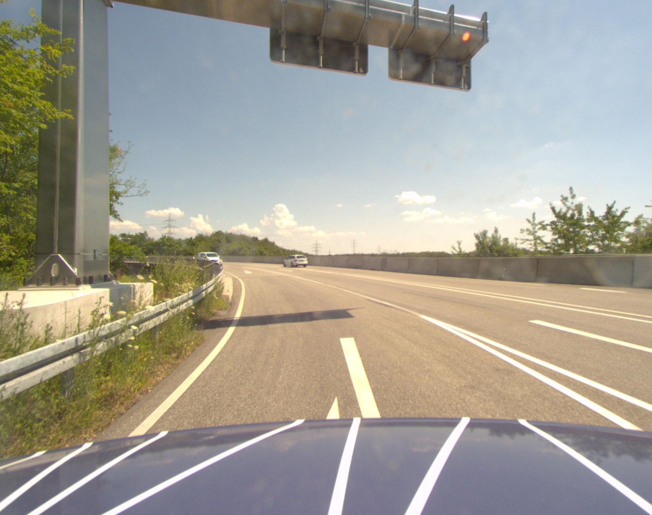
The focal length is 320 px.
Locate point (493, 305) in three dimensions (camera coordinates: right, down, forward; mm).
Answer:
(4937, 1407, 8925)

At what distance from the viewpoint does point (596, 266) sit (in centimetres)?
1166

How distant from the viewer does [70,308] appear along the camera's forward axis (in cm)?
591

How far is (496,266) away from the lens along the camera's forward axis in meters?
16.0

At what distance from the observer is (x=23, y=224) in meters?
11.5

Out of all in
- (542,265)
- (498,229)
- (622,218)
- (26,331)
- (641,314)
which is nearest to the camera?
(26,331)

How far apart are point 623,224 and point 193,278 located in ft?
73.3

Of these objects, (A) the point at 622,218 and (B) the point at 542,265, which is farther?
(A) the point at 622,218

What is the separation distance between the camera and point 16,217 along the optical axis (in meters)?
11.9

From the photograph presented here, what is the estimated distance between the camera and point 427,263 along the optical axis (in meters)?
21.6

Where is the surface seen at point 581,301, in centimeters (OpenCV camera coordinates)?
(777, 133, 899)

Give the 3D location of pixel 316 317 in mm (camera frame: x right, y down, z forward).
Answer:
(-191, 1620, 8853)

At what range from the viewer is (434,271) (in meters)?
20.8

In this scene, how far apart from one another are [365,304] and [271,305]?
317cm

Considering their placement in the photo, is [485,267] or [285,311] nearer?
[285,311]

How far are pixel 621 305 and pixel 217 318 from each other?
36.9ft

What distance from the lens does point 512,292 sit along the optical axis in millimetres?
11222

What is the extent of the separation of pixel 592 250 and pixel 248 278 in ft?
70.8

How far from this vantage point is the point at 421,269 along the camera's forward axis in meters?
22.1

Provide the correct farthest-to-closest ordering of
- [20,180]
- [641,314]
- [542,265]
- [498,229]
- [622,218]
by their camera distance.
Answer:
[498,229], [622,218], [542,265], [20,180], [641,314]

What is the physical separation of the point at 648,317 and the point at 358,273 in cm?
1956

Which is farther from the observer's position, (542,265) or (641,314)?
(542,265)

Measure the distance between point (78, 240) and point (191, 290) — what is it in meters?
3.28
